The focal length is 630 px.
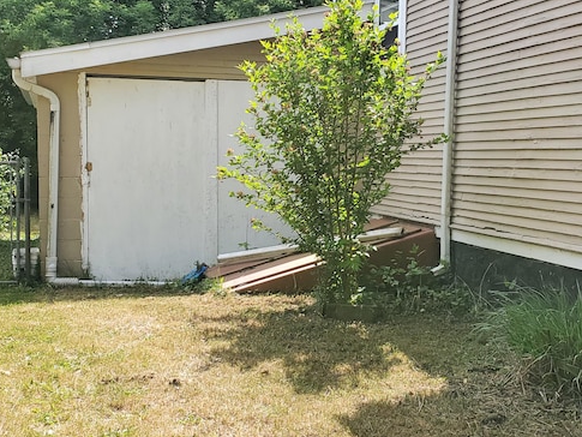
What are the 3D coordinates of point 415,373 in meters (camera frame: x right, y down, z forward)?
(0.80, 1.00, 4.00)

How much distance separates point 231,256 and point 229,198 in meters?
0.90

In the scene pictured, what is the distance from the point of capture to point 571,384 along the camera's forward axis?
11.4 feet

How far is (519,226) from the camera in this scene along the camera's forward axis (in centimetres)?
508

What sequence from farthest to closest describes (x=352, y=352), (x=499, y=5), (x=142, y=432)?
(x=499, y=5) → (x=352, y=352) → (x=142, y=432)

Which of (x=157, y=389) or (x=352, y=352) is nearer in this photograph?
(x=157, y=389)

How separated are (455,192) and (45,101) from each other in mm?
4664

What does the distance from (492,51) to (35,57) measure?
15.2 feet

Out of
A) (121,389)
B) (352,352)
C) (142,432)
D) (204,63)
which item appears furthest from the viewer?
(204,63)

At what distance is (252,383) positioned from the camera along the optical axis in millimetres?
3867

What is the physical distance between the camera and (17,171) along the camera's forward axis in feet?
23.2

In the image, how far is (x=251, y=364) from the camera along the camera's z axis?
166 inches

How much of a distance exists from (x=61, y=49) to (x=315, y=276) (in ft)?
11.8

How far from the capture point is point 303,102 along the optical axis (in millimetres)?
5097

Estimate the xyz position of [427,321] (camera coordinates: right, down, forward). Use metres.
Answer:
(1.16, 0.87, 5.27)

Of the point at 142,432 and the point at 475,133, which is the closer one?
the point at 142,432

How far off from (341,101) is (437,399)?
2525 millimetres

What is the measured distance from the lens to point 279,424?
10.8 ft

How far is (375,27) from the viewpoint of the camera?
5.05 meters

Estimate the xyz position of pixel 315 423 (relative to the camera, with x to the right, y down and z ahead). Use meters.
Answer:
(0.13, 1.07, 3.29)

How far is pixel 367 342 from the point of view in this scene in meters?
4.66

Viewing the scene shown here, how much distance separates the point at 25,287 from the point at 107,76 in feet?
8.25

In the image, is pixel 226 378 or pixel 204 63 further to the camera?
pixel 204 63
